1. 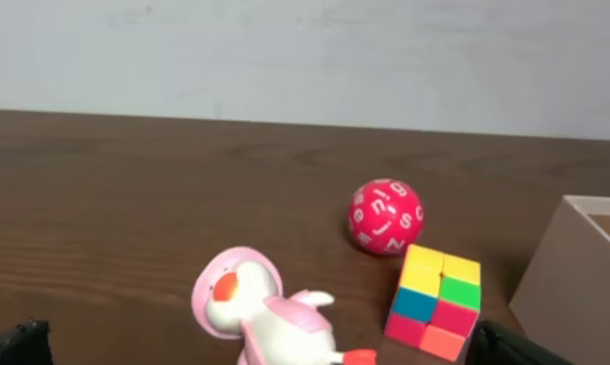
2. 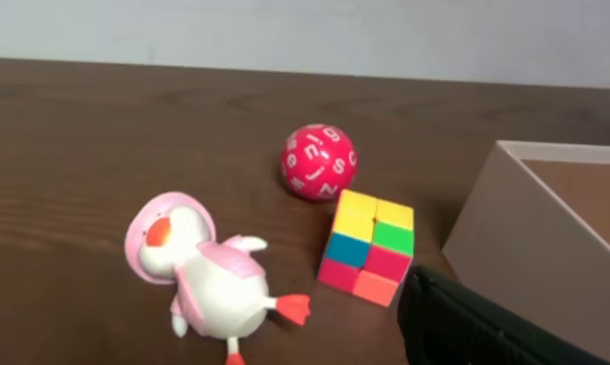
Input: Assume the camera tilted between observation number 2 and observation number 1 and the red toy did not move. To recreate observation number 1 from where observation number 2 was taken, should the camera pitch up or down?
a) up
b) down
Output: a)
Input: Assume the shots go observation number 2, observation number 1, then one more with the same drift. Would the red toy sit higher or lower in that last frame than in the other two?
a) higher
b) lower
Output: b)
